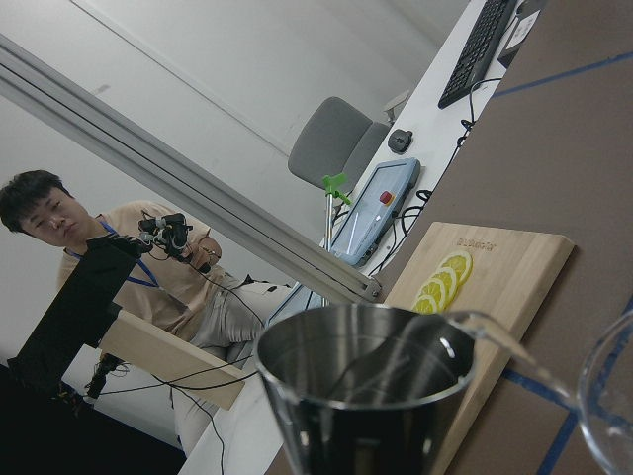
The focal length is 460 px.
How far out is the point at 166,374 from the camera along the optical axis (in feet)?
4.050

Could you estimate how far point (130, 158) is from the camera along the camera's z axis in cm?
59.1

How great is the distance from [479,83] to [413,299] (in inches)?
28.08

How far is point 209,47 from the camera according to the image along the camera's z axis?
2.465 metres

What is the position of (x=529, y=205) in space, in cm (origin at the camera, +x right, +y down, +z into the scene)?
(24.5, -4.0, 53.1)

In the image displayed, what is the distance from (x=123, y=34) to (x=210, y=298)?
153.6 cm

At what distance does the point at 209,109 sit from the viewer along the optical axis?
2485mm

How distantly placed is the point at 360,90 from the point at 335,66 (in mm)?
201

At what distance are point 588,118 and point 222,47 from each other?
2.308 m

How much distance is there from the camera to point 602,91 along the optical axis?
534 millimetres

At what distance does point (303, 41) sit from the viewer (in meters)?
2.620

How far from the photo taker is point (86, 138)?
577 millimetres

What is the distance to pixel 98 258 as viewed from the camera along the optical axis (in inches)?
45.65

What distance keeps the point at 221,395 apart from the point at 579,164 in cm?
108.2

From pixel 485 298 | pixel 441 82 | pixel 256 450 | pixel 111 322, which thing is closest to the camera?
pixel 485 298

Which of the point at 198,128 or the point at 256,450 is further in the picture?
the point at 198,128

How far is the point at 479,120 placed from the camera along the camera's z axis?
75.7 cm

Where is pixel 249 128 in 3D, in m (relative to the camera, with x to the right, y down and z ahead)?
(-0.374, -0.621, 2.555)

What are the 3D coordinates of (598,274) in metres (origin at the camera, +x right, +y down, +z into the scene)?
(0.248, 0.030, 0.403)

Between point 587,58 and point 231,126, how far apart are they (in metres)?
2.137

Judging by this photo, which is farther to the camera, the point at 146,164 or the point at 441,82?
the point at 441,82

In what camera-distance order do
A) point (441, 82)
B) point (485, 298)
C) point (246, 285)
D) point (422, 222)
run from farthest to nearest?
point (246, 285) → point (441, 82) → point (422, 222) → point (485, 298)

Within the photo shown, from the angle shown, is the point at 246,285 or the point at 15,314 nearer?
the point at 246,285
